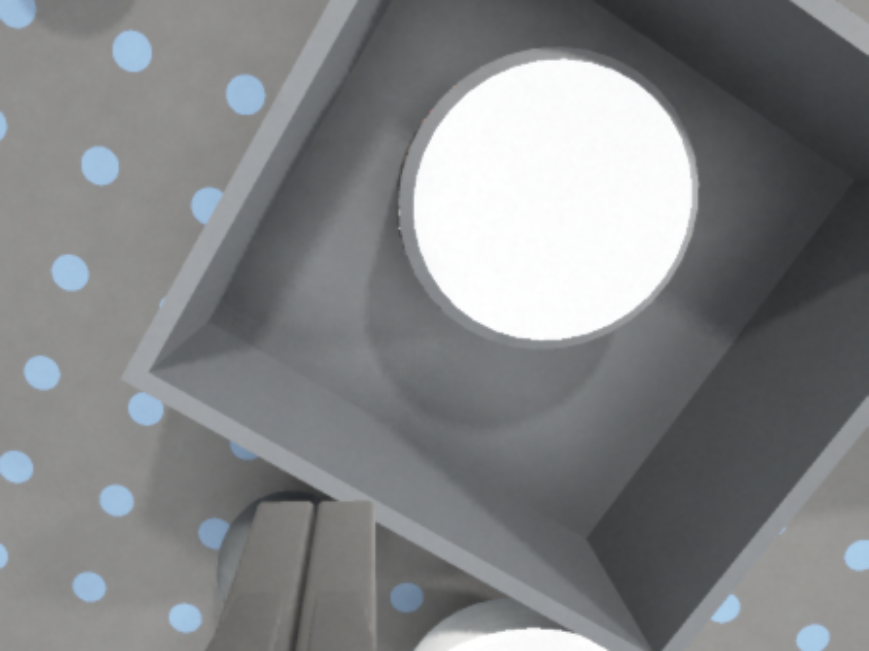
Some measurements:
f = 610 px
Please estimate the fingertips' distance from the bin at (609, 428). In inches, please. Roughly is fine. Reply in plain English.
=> I'd put it at 6 in.
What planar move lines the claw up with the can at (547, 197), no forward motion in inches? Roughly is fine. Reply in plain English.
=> Jog 2 in to the right and 2 in up.
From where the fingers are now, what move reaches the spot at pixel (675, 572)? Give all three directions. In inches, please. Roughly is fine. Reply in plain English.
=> 4 in to the right, 2 in down and 3 in forward to reach the spot at pixel (675, 572).
